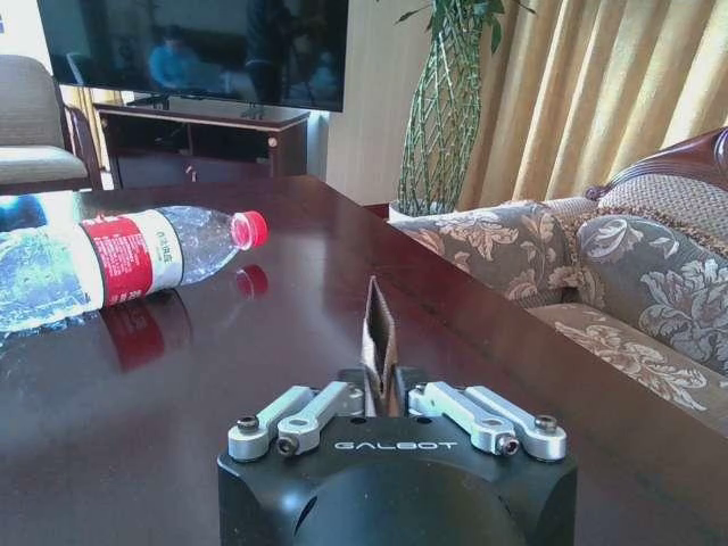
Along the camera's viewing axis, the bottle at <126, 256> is 30.6 centimeters out.
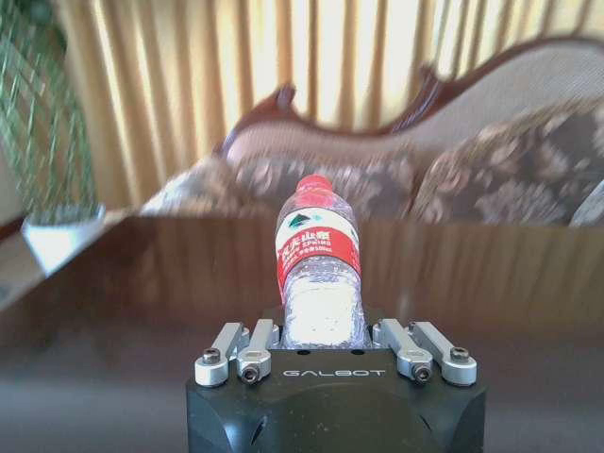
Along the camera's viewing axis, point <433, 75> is 149.2 centimeters out.
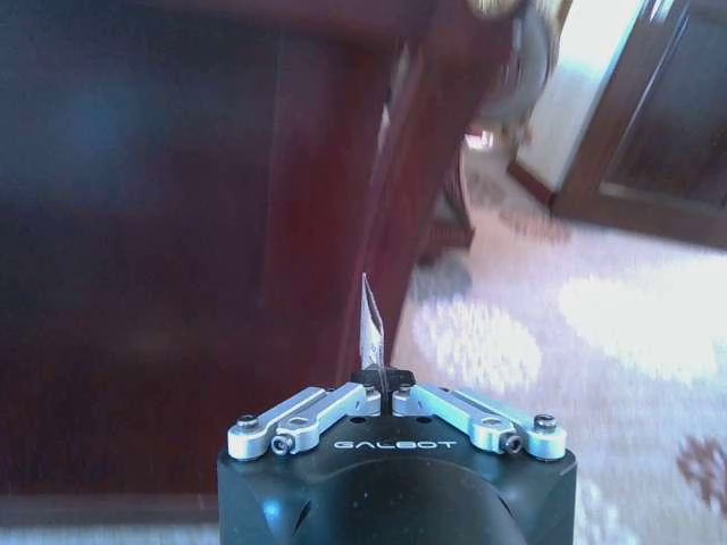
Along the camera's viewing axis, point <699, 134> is 163.9 centimeters out.
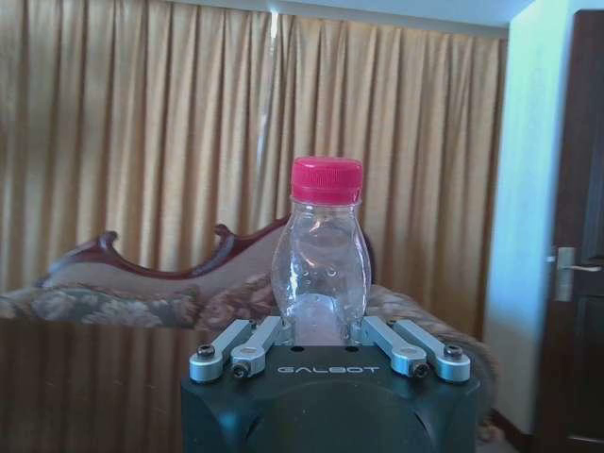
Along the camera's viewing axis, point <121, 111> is 235.2 centimeters out.
